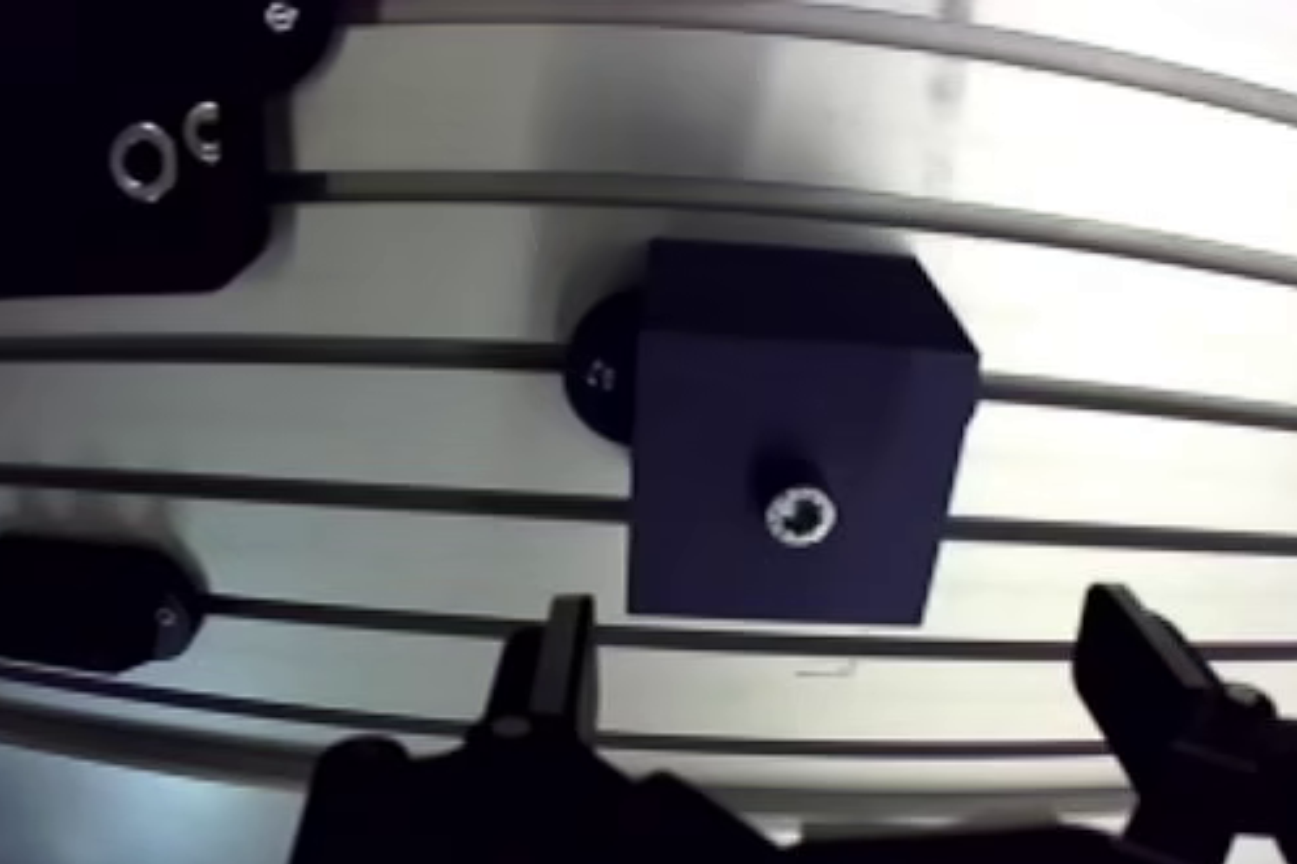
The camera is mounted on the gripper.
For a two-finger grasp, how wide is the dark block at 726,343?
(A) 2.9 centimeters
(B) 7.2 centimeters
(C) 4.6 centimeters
(B)
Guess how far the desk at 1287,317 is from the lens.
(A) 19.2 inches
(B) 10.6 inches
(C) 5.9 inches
(B)
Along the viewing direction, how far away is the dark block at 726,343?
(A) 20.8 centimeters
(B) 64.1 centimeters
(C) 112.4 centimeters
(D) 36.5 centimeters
(A)
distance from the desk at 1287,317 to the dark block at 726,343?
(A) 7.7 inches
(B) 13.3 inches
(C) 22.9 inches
(A)
